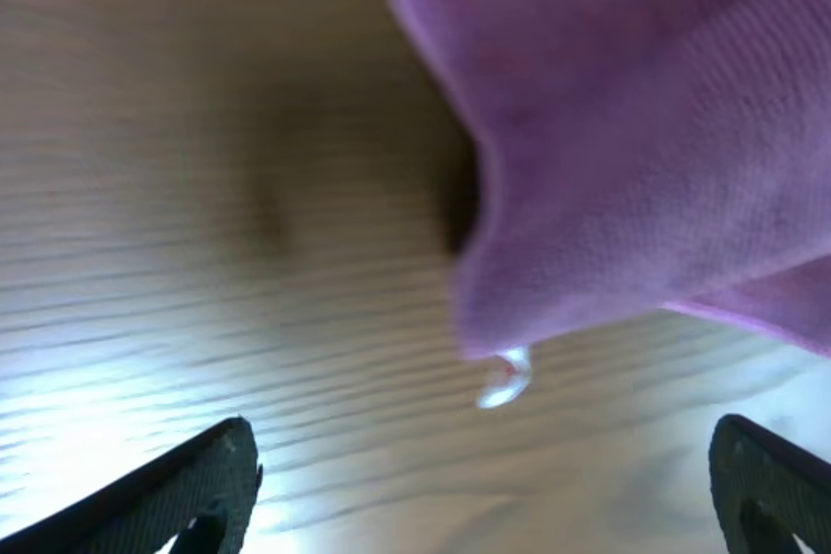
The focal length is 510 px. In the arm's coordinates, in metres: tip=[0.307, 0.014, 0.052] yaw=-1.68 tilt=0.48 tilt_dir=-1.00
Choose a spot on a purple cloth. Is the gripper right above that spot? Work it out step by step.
Purple cloth: at (725, 132)
Where the gripper would land: (395, 357)
Error right in the picture ≈ 0.050 m
Error up in the picture ≈ 0.061 m
Picture right, in the arm's axes = (cos(yaw), sin(yaw)) = (cos(-1.68), sin(-1.68)) = (-0.109, -0.994)
Picture up, in the arm's axes = (-sin(yaw), cos(yaw)) = (0.994, -0.109)
Move = error right × picture right + error up × picture up = 0.050 × (-0.109, -0.994) + 0.061 × (0.994, -0.109) = (0.055, -0.056) m
Goal = tip + move = (0.307, 0.014) + (0.055, -0.056) = (0.362, -0.042) m
Length of the move = √(0.055² + (-0.056)²) = 0.078 m
Lined up (within 0.02 m)? 0.078 ≥ 0.02, so no
